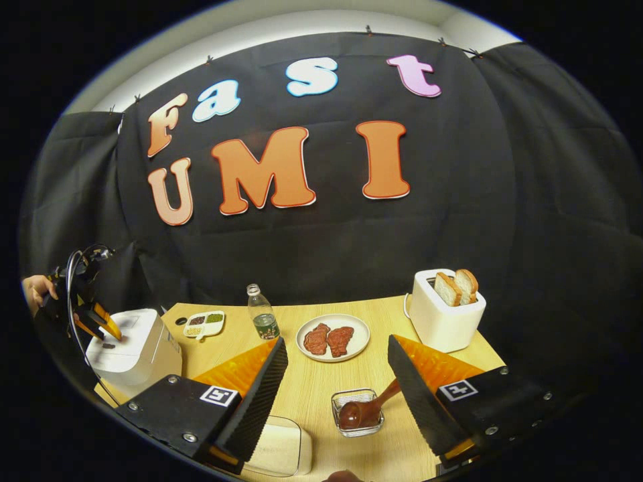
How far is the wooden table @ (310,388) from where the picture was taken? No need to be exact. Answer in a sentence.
It's roughly 36 cm from the lens.

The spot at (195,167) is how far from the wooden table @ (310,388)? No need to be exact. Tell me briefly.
About 89 cm.

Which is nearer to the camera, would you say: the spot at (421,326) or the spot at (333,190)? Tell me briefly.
Looks like the spot at (421,326).

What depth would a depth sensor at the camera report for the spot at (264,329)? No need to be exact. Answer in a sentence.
Its depth is about 47 cm.

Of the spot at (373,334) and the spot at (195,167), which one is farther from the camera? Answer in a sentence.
The spot at (195,167) is farther.

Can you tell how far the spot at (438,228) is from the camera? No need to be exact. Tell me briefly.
Somewhere near 68 cm.

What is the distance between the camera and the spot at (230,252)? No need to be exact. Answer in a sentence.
It's 78 cm away.

